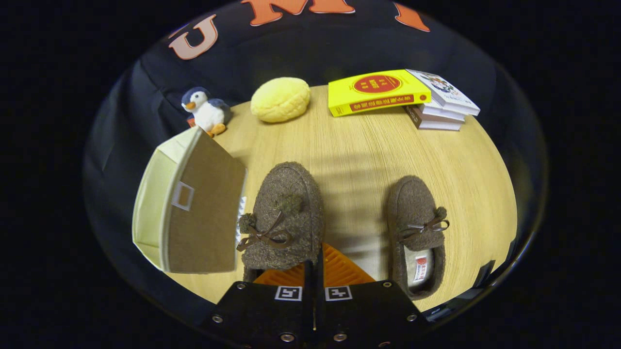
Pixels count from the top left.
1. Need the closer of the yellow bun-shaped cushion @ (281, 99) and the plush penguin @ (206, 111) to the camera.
yellow bun-shaped cushion
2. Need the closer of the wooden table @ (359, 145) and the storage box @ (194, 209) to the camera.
storage box
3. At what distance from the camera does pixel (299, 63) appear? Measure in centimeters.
44.1
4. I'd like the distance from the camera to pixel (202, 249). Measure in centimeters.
17.7
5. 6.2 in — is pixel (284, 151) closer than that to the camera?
No.
